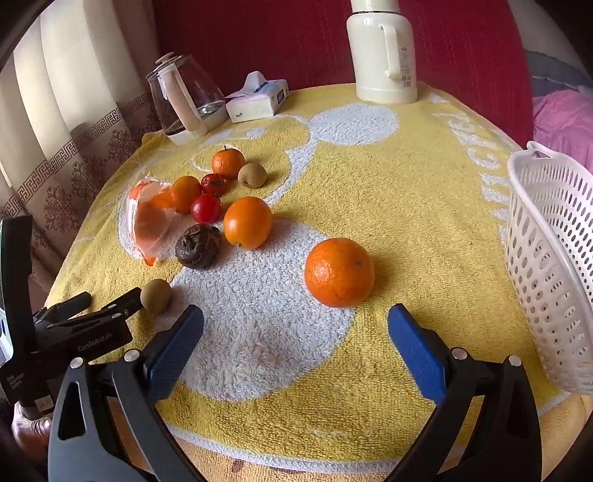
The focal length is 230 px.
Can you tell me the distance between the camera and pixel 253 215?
0.161m

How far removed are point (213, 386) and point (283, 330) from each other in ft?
0.186

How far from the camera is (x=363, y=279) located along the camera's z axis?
0.112 metres

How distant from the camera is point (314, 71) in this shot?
27.20 inches

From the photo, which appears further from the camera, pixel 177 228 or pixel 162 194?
pixel 177 228

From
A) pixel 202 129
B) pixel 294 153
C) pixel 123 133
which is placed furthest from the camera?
pixel 123 133

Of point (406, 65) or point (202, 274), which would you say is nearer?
point (202, 274)

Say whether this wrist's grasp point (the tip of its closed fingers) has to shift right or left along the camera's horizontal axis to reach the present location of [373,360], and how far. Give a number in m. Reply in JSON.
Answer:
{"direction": "right", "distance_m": 0.041}

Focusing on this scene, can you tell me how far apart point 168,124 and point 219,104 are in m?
0.121

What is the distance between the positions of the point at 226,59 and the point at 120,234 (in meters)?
0.888

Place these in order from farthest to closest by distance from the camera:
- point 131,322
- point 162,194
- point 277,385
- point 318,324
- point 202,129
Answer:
1. point 202,129
2. point 162,194
3. point 131,322
4. point 318,324
5. point 277,385

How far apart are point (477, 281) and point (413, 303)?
0.052 m

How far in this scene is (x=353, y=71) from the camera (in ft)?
2.164

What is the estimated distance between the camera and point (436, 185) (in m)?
0.176

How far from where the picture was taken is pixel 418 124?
0.833 feet

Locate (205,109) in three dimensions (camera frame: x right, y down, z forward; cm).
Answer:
(-18.9, -28.6, 40.2)

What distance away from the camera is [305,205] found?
0.644ft

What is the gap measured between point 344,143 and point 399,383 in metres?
0.252

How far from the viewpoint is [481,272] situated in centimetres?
11.6

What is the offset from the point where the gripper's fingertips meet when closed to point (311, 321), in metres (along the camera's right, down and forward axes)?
(0.009, 0.010, 0.001)

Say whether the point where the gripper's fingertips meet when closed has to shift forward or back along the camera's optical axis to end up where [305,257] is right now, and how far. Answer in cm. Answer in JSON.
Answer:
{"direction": "forward", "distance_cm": 3.2}

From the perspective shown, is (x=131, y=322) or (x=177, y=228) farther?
(x=177, y=228)

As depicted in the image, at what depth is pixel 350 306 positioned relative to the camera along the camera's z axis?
11.9 centimetres

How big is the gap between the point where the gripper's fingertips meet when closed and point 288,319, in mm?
12

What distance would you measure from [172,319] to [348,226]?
0.152m

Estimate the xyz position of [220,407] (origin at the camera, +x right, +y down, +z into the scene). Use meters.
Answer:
(-0.042, 0.093, 0.100)

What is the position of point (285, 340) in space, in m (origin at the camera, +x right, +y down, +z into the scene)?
(-0.005, 0.057, 0.126)
